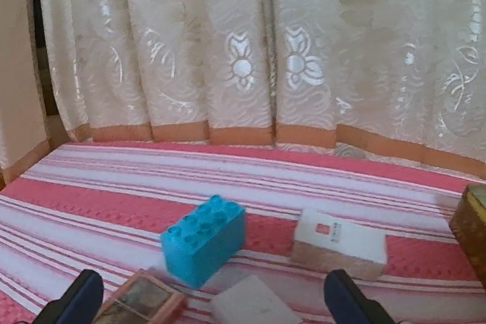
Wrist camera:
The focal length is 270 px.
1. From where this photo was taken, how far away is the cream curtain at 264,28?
About 28.1 centimeters.
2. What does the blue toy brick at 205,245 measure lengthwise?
About 7.4 centimeters.
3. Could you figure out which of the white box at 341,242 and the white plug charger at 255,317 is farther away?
The white box.
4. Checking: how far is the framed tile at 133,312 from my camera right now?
About 15.2 centimeters.
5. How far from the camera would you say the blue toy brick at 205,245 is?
About 17.7 centimeters.
